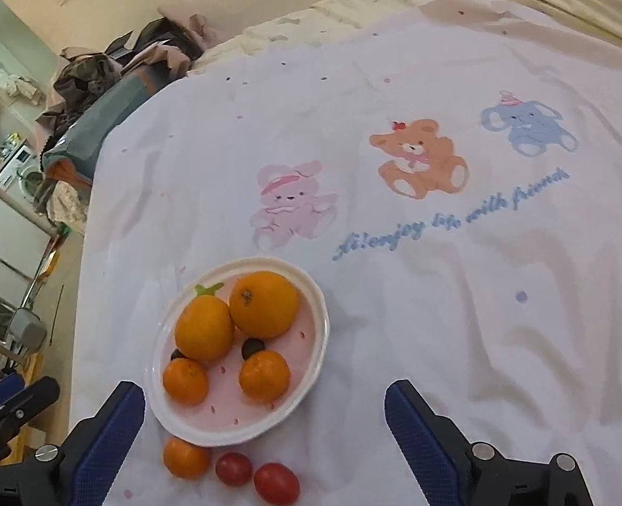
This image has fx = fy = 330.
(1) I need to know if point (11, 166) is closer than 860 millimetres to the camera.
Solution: No
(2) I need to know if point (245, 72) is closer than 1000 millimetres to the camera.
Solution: Yes
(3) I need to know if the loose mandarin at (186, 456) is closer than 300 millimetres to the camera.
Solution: Yes
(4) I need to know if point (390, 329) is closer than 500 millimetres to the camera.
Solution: Yes
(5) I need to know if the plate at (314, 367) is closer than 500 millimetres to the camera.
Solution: Yes
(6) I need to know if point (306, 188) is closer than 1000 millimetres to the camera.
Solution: Yes
